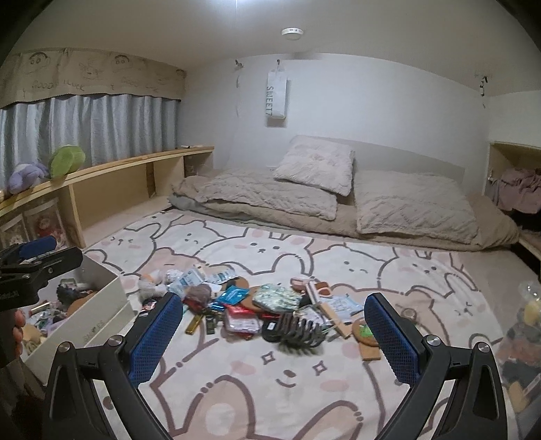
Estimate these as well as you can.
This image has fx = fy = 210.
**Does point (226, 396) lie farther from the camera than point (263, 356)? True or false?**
false

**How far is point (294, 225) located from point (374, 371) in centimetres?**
68.0 centimetres

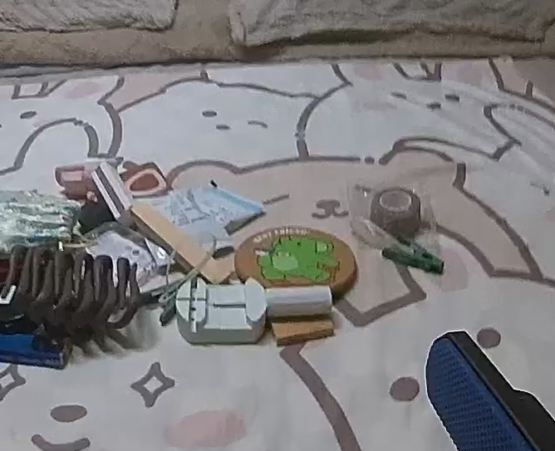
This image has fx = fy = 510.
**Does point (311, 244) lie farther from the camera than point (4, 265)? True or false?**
true

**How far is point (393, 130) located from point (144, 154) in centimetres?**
29.8 centimetres

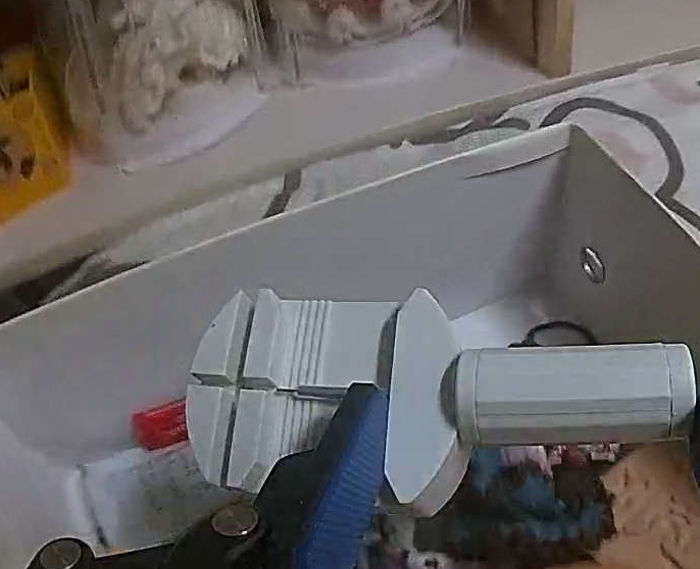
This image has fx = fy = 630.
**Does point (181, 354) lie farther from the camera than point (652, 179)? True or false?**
false

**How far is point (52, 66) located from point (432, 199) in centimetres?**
39.4 centimetres

